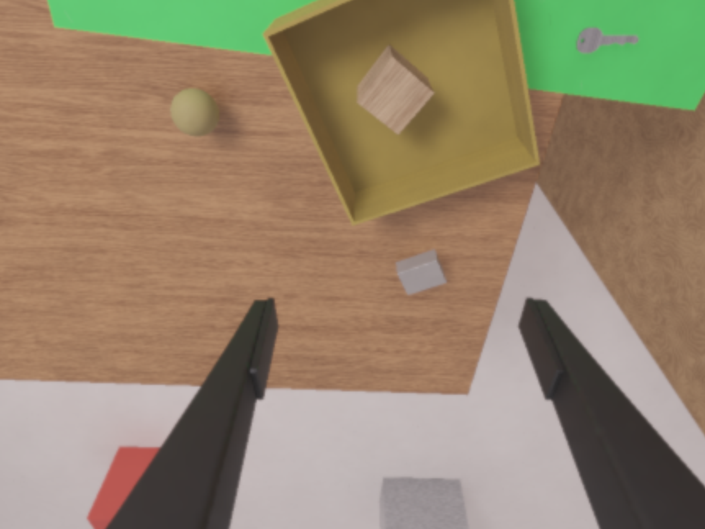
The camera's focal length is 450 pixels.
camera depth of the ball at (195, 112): 40.4 cm
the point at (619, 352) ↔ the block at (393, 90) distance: 189.6 cm
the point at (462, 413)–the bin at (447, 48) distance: 198.9 cm
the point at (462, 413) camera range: 212.4 cm
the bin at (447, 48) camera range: 40.1 cm
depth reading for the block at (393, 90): 37.9 cm
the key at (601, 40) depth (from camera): 39.4 cm
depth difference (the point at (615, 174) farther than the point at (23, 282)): 35.4 cm
